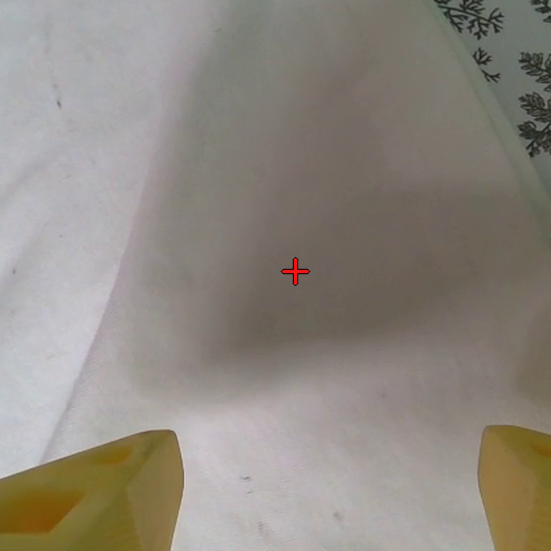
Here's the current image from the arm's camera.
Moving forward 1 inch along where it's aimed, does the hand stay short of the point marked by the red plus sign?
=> yes
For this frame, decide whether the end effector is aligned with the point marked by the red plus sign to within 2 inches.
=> yes
